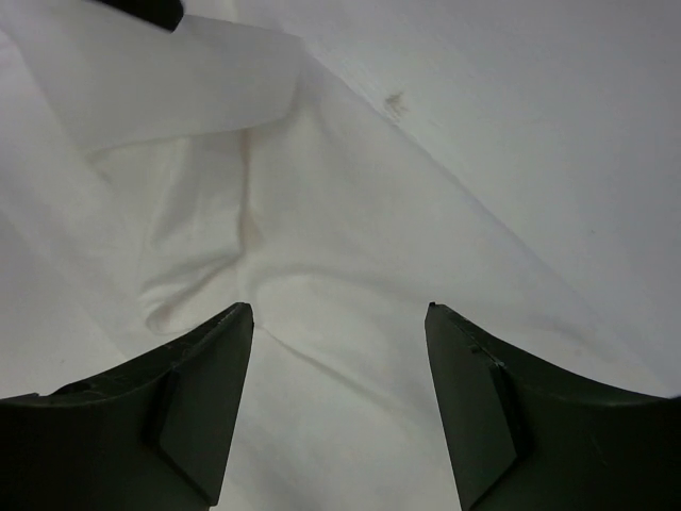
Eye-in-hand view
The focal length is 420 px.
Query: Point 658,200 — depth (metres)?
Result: roughly 0.247 m
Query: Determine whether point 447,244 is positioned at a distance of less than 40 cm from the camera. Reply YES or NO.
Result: YES
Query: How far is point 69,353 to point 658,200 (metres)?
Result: roughly 0.372 m
